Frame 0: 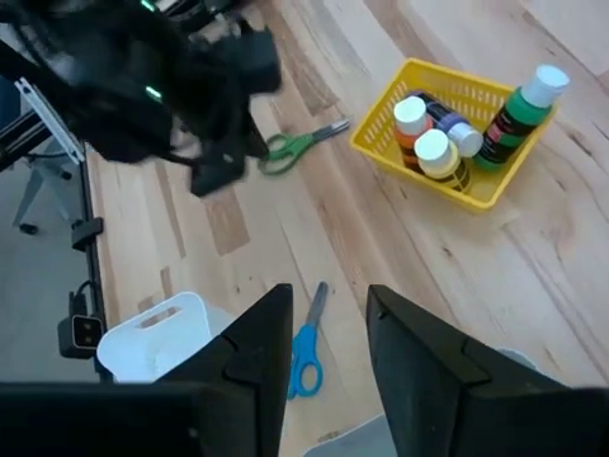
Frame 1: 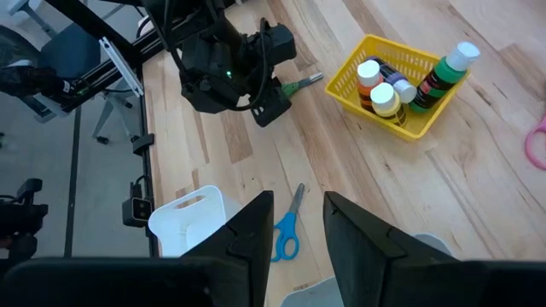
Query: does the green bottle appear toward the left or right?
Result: right
